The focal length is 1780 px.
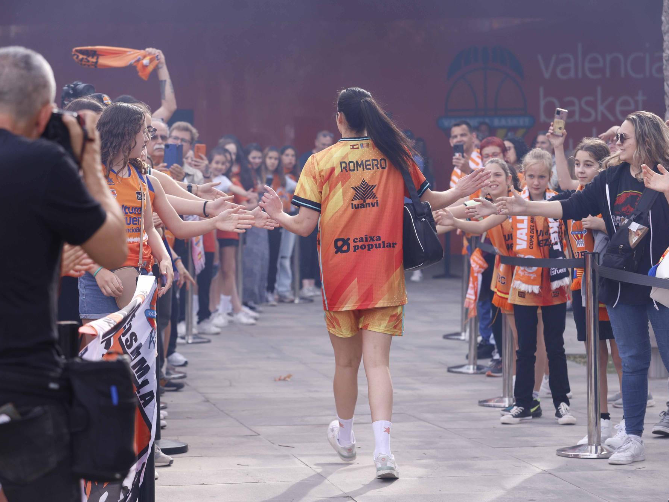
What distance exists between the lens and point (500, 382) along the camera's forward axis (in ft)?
48.7

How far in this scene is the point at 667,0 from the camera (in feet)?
62.7

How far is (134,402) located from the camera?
5.02 metres

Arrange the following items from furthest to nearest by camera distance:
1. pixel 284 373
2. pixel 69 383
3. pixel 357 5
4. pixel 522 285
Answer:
pixel 357 5 → pixel 284 373 → pixel 522 285 → pixel 69 383

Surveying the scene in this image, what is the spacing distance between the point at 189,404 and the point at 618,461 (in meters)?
4.23

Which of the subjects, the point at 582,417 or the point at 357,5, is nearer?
the point at 582,417

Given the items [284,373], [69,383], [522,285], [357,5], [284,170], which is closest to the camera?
[69,383]

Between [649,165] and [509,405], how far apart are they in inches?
128

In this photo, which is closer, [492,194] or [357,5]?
[492,194]

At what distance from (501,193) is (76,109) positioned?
4117mm

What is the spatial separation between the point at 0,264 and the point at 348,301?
510 centimetres

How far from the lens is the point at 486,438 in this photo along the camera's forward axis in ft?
36.6

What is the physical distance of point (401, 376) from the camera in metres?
15.4

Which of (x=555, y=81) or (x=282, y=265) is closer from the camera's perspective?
(x=282, y=265)

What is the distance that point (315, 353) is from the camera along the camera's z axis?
1770cm

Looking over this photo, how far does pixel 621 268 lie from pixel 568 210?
640mm

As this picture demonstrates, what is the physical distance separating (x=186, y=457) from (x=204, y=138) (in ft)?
72.5

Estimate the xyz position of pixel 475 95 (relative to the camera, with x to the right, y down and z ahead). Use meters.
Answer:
(2.58, -2.85, 32.67)

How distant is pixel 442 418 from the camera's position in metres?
12.2

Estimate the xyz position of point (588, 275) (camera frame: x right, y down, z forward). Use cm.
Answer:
(146, 14, 1021)

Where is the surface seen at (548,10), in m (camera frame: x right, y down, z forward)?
(3.84, -4.32, 32.02)

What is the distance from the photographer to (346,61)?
1271 inches

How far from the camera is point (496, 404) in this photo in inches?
510
